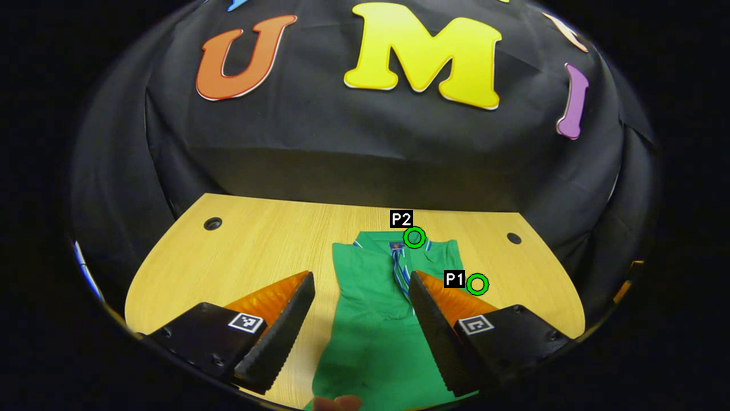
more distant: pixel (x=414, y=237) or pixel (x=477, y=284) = pixel (x=414, y=237)
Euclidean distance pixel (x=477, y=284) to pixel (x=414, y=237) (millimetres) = 177
